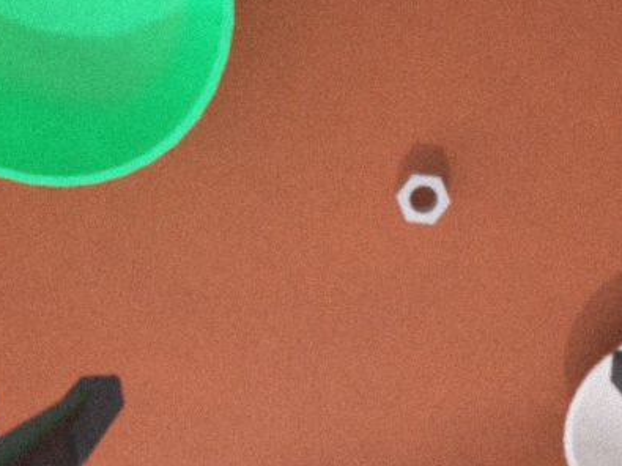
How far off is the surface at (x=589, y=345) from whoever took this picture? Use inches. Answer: Roughly 10.9 in from the viewpoint.
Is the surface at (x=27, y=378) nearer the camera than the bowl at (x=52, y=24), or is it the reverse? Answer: The bowl at (x=52, y=24) is nearer.
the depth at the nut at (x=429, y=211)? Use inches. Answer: The depth is 10.2 in.
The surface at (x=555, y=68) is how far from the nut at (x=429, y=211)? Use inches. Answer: Best guess: 3.0 in.
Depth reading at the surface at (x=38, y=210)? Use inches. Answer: That's 11.1 in.
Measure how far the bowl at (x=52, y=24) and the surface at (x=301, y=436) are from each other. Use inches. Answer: Around 8.2 in, point to point.
